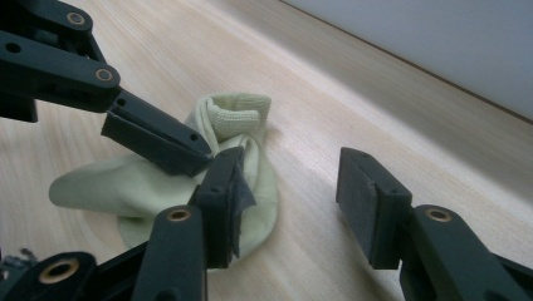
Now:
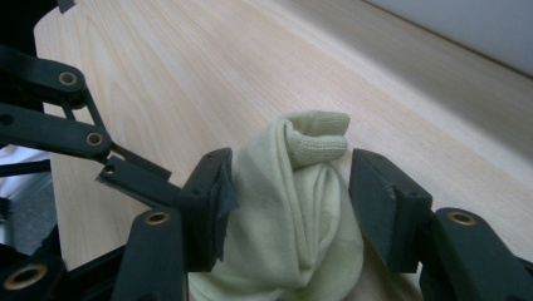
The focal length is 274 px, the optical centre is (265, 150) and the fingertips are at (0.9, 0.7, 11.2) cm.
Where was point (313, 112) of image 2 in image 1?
[236, 93]
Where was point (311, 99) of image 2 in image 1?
[243, 88]
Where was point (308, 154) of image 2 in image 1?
[226, 125]
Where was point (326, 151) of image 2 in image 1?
[240, 121]
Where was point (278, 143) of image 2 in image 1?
[203, 118]
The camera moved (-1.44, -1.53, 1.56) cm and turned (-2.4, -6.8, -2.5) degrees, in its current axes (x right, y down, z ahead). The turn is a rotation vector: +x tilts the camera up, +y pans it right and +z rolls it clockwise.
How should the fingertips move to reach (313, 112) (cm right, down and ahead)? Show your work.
In image 1: (236, 93)
Lens distortion: small
Without the rotation = (236, 93) rotated by (2.4, 6.8, 2.5) degrees = (271, 81)
Disparity in x = 271 − 313 = -42 px
Pixels from centre = 271 − 265 = 6 px
Depth = (focal length × move right − pixels from centre × move ahead) ÷ disparity = (274 × (-1.44) − 6 × 1.56) ÷ (-42) = (-394.56 − 9.36) ÷ (-42) = -403.92 ÷ (-42) = 9.6 cm
Right of the camera = (x − centre x) × depth ÷ focal length = (313 − 265) × 9.6 ÷ 274 = 1.7 cm
Down from the camera = (y − centre y) × depth ÷ focal length = (112 − 150) × 9.6 ÷ 274 = -1.3 cm
From the fingertips = (right, down, depth) − fingertips = (1.7, -1.3, 9.6) − (0.9, 0.7, 11.2) = (0.8, -2.0, -1.6) cm
Would closing now pinch that exact spot? no
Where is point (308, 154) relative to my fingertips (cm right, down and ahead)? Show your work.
In image 1: (226, 125)
Lens distortion: small
Without the rotation = (226, 125) rotated by (2.4, 6.8, 2.5) degrees = (260, 113)
Disparity in x = 260 − 308 = -48 px
Pixels from centre = 260 − 265 = -5 px
Depth = (focal length × move right − pixels from centre × move ahead) ÷ disparity = (274 × (-1.44) − (-5) × 1.56) ÷ (-48) = (-394.56 − (-7.8)) ÷ (-48) = -386.76 ÷ (-48) = 8.1 cm
Right of the camera = (x − centre x) × depth ÷ focal length = (308 − 265) × 8.1 ÷ 274 = 1.3 cm
Down from the camera = (y − centre y) × depth ÷ focal length = (154 − 150) × 8.1 ÷ 274 = 0.1 cm
From the fingertips = (right, down, depth) − fingertips = (1.3, 0.1, 8.1) − (0.9, 0.7, 11.2) = (0.4, -0.6, -3.1) cm
Would closing now pinch that exact spot? maybe
